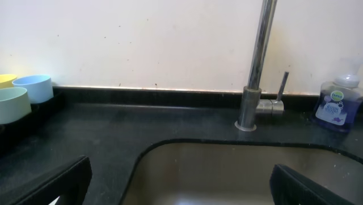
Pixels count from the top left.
Operator: Would a 60 centimeters advance of the TCP along its approach vector fall short of the tap seen at x=258, y=68? True or false?
Robot: False.
Operator: Where does the tap seen at x=258, y=68 sit laterally compared with the fingertips? A rough figure will do.
Robot: 15 centimeters to the right.
